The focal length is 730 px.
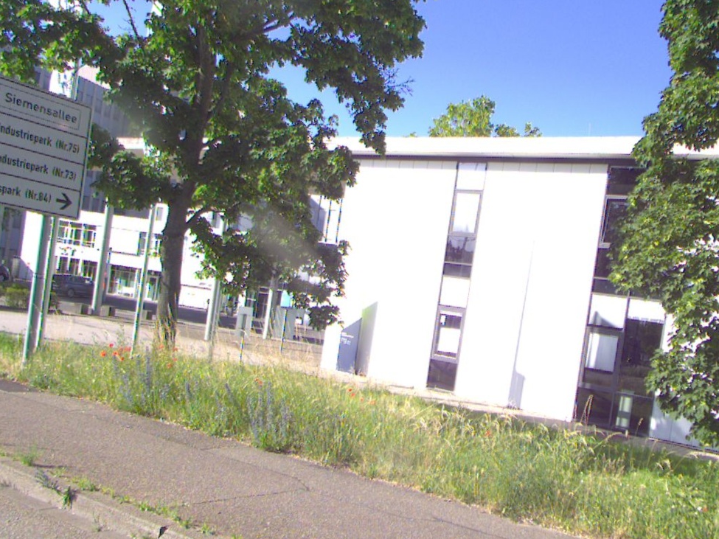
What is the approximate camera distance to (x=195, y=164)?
48.0ft

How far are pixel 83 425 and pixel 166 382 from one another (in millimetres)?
1631

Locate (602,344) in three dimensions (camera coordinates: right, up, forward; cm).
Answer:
(726, -214, 2093)

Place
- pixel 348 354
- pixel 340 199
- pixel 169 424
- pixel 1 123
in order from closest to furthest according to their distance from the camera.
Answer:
1. pixel 169 424
2. pixel 1 123
3. pixel 340 199
4. pixel 348 354

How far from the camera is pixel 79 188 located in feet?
41.0

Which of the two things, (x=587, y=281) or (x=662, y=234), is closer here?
(x=662, y=234)

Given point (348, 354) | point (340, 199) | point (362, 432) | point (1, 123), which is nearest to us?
point (362, 432)

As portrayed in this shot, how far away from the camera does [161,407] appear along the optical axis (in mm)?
9299

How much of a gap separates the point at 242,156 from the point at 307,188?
224 cm

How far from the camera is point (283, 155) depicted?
1316cm

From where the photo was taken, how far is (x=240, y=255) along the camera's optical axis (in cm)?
1536

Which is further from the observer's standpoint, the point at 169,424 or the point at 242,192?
the point at 242,192

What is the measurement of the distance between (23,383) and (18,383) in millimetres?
78

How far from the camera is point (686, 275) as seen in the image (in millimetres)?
8611

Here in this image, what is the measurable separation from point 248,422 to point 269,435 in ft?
1.72

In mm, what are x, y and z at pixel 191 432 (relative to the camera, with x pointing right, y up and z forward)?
(-1919, -1823, 8590)

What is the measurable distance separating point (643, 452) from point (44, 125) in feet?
44.2

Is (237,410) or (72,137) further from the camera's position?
(72,137)

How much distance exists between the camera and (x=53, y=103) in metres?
12.1

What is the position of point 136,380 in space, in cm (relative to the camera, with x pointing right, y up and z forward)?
(-295, -145, 1009)

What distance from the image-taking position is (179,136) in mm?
14891

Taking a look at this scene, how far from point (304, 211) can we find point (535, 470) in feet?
36.4

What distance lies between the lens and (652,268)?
340 inches
